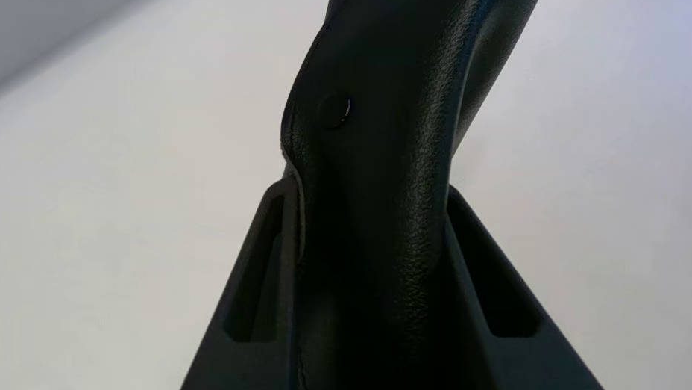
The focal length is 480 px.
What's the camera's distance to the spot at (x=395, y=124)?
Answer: about 9.4 cm
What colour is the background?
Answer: White or light grey
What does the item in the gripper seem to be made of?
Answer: Leather or imitation leather
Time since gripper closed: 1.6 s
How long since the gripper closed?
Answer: The gripper closed 1.6 seconds ago.
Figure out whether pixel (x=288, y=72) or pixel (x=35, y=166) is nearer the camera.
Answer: pixel (x=35, y=166)
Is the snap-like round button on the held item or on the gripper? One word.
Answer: Item
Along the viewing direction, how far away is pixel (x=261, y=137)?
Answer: about 33.6 cm
